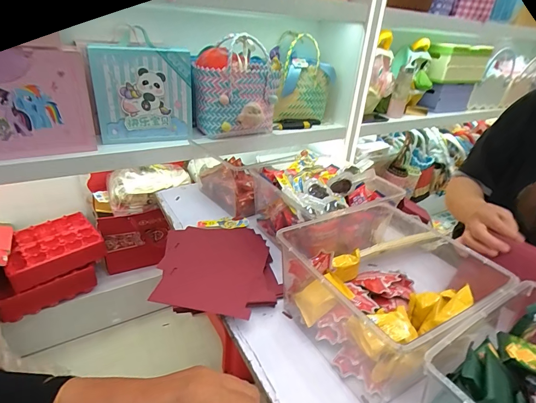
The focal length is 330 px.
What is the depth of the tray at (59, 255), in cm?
97.6
